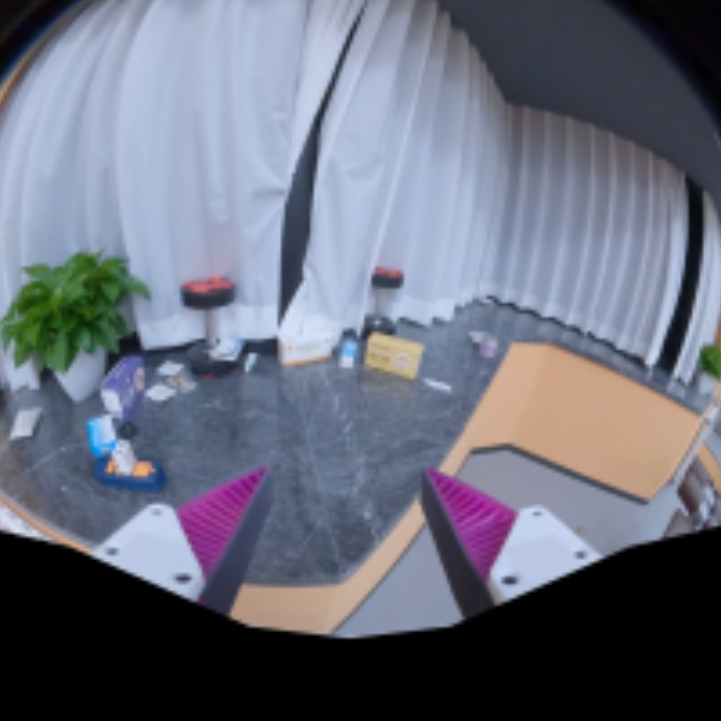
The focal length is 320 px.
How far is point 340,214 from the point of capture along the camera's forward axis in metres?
0.890

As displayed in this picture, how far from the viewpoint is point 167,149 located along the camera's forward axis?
54.2 centimetres

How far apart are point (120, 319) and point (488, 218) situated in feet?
6.461

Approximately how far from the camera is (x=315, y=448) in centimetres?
68.6

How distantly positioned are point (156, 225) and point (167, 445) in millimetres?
572

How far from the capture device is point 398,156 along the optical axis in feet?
2.922

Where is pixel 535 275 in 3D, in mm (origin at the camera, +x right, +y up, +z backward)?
(1251, 592, -1941)

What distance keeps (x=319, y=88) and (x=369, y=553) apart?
3.506 ft

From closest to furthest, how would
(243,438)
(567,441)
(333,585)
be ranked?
(333,585) → (243,438) → (567,441)

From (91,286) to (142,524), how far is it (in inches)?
30.36

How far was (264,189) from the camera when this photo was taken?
2.376 ft

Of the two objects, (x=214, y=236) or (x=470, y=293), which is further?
(x=470, y=293)

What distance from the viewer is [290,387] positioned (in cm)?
88.7

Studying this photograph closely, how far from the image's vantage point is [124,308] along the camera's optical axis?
29.33 inches

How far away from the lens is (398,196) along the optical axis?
41.91 inches

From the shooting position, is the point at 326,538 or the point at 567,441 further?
the point at 567,441

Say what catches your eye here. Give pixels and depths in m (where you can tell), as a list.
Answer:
- small yellow box (394, 358): 1.018 m
- dark grey marbled floor (290, 412): 0.785 m
- wooden counter (578, 412): 1.681 m
- potted green plant (73, 311)

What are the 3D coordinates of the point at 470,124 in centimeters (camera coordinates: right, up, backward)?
(50.4, 104.5, -104.2)
